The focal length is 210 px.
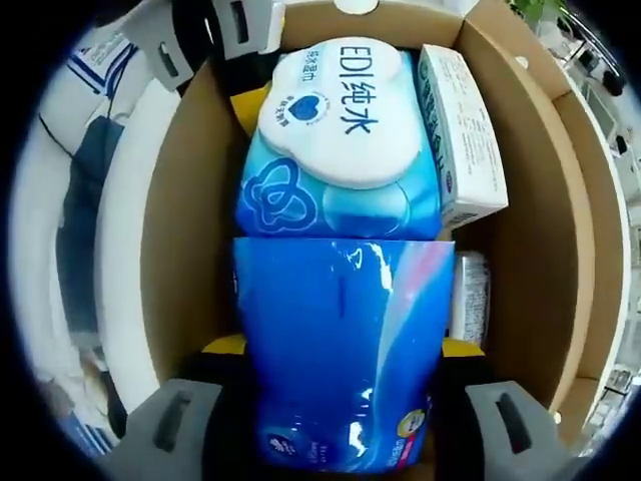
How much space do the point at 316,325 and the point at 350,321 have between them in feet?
0.04

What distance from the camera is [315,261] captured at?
0.08m

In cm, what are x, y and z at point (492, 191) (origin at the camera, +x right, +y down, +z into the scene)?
(6.6, -2.2, 6.8)

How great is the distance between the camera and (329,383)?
0.232 feet

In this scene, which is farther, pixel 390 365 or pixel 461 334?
pixel 461 334

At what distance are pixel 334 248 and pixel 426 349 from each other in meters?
0.06

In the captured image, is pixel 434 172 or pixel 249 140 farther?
pixel 249 140

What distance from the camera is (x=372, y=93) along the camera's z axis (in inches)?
3.08

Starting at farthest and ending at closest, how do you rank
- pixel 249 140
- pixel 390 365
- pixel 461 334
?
pixel 249 140 > pixel 461 334 > pixel 390 365

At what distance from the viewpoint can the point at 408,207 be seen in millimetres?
82

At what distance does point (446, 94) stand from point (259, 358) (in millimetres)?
151

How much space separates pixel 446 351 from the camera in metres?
0.08

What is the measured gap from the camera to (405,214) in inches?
3.23

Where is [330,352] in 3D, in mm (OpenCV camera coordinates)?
(-1, 41, 72)

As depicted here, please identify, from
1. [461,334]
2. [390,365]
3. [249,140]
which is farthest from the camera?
[249,140]

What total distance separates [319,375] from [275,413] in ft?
0.11

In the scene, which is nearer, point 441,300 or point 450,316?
point 441,300

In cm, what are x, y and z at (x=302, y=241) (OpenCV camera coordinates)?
(-1.1, -0.1, 7.9)

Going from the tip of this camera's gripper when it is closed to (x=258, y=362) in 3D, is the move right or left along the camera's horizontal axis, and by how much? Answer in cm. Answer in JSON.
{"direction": "left", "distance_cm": 4.3}

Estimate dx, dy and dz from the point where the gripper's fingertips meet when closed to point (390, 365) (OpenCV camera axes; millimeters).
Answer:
(11, -8, -57)

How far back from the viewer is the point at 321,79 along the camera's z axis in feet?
0.27

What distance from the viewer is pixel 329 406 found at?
6.9 centimetres

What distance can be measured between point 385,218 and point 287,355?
2.64 inches

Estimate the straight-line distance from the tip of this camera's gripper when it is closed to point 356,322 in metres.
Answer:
0.06

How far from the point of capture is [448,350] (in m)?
0.08

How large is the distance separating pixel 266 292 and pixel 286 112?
78 mm
